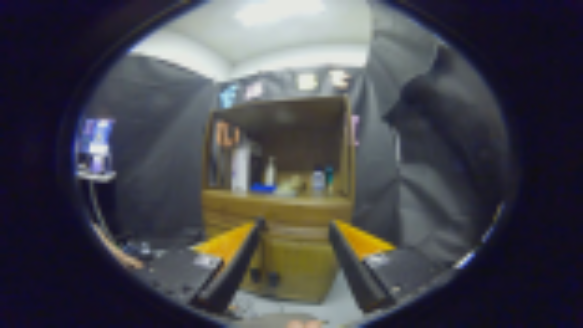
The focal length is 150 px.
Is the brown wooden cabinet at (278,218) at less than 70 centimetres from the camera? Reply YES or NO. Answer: YES.
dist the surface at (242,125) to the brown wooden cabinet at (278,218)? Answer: 58.3 centimetres.
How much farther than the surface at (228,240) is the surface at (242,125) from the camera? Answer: 63.1 centimetres.
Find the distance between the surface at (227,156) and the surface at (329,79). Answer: 118.9 centimetres.
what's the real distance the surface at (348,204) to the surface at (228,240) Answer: 37.1 centimetres.
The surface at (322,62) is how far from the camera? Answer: 124.7 centimetres.
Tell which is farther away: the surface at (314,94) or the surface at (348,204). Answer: The surface at (314,94).
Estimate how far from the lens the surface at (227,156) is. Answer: 66.9 centimetres.
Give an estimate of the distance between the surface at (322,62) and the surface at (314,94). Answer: 67.5 centimetres.
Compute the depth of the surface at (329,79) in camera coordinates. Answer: 112.4 centimetres.
